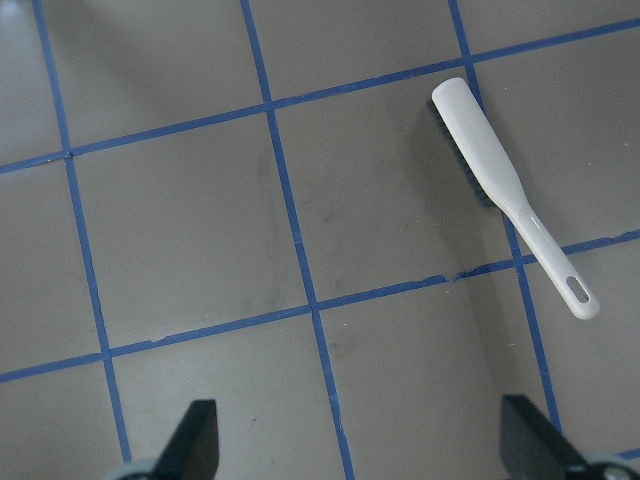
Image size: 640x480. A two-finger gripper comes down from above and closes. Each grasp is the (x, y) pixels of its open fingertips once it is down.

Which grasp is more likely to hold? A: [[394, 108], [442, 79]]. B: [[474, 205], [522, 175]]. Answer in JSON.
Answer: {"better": "B", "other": "slips"}

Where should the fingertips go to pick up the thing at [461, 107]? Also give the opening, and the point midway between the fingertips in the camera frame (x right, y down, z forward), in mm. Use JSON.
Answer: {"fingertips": [[477, 208], [525, 185]], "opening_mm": 56, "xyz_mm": [192, -48, 496]}

